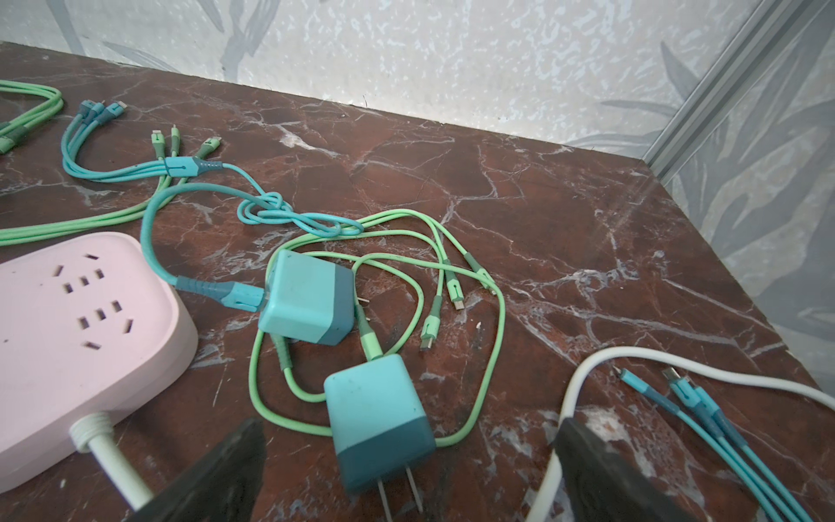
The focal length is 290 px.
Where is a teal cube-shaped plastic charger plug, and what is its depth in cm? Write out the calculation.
Location: (379, 420)
Endpoints: (333, 437), (422, 406)
Size in pixels = √((422 - 333)² + (437 - 406)²) = 94 px
True size ≈ 4.0 cm
Distance = focal length × true size / size in pixels = 290 × 4.0 / 94 = 12.3 cm
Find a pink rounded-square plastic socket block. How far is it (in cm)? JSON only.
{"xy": [86, 312], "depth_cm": 14.0}
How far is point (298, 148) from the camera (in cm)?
30.3
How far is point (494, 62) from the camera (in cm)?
36.5
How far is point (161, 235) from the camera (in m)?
0.212
